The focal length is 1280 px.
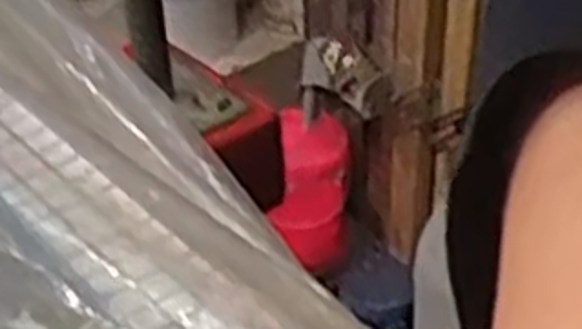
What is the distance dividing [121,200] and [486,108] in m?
0.148

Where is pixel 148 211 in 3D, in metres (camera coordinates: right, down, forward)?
(-0.039, 0.013, 0.353)

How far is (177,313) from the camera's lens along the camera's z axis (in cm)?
31.6

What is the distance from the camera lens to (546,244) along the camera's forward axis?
0.734 feet

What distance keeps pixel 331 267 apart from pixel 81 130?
1096 mm

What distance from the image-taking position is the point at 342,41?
138.3cm

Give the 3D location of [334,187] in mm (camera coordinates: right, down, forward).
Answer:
(49, 26, 1434)

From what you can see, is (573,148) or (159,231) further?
(159,231)

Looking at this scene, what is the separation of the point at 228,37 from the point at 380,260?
36.7 centimetres

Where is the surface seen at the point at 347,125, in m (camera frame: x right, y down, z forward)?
(0.062, -0.043, 1.399)

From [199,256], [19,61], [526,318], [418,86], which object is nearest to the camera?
[526,318]

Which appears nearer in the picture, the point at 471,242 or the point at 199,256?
the point at 471,242

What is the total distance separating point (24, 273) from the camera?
1.106 feet

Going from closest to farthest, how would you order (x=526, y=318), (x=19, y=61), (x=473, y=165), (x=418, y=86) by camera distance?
(x=526, y=318) < (x=473, y=165) < (x=19, y=61) < (x=418, y=86)

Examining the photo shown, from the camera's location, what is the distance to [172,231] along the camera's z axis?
1.137 feet

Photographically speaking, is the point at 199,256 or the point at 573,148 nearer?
the point at 573,148

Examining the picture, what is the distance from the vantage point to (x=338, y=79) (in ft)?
4.542

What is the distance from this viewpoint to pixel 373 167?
140.9 centimetres

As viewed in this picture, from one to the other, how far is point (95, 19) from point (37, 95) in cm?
123.9

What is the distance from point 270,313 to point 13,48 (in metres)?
0.181

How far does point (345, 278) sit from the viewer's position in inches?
58.30

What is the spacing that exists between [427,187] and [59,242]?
1075 millimetres

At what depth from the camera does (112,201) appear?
358 millimetres
